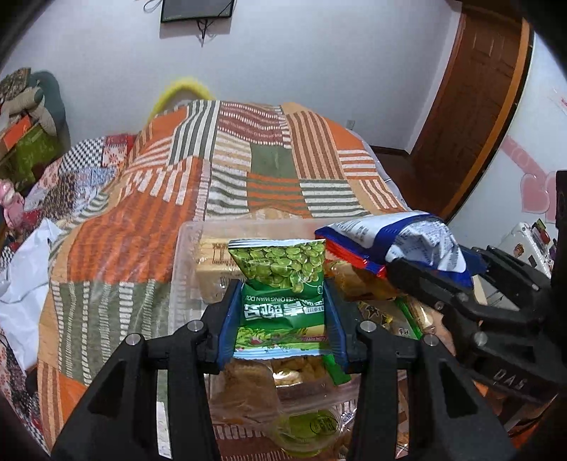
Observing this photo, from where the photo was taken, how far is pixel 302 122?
0.568 meters

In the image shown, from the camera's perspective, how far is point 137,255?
203 millimetres

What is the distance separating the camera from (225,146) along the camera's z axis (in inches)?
16.54

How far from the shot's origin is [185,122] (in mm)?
437

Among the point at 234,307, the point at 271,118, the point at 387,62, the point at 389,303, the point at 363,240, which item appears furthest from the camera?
the point at 387,62

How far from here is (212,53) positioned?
896 mm

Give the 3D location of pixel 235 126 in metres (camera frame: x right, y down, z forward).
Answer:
(-0.117, -0.246, 0.473)

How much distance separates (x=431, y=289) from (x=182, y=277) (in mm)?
165

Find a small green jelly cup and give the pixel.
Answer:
[308,428]

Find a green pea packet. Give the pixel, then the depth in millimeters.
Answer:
(283,279), 103 millimeters

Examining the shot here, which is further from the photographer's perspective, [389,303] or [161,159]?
[161,159]

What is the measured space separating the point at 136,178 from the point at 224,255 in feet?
0.991

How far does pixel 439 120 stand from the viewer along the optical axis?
1.449 m

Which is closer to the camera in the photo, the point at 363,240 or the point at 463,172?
the point at 363,240

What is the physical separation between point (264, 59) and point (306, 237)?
1.330m

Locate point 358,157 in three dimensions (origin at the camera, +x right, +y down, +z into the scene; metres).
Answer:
(0.195, -0.189, 0.533)

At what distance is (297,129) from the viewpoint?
0.549 meters

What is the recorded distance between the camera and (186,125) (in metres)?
0.424

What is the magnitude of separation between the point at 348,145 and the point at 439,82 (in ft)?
6.067
